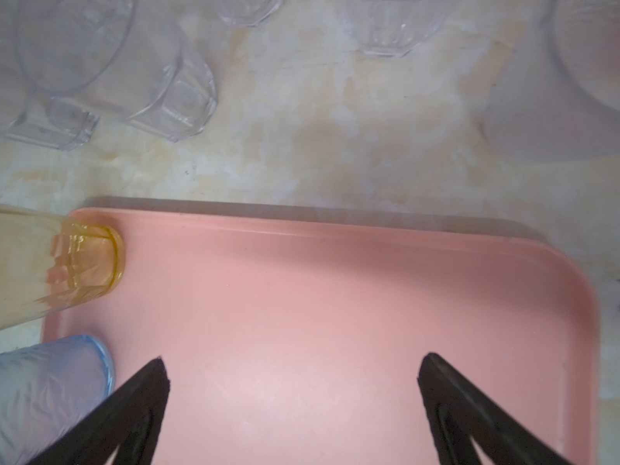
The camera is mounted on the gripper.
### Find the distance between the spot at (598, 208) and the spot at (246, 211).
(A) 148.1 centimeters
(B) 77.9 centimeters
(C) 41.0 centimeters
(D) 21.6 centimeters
(D) 21.6 centimeters

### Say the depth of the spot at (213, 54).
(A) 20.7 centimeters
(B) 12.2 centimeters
(A) 20.7 centimeters

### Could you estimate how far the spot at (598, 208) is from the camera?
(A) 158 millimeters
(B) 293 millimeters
(A) 158 millimeters

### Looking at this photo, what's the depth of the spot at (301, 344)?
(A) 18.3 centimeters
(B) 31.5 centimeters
(A) 18.3 centimeters

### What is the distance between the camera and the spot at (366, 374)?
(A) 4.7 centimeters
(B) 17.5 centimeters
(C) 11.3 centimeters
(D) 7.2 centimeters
(B) 17.5 centimeters

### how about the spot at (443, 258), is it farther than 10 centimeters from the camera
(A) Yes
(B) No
(A) Yes

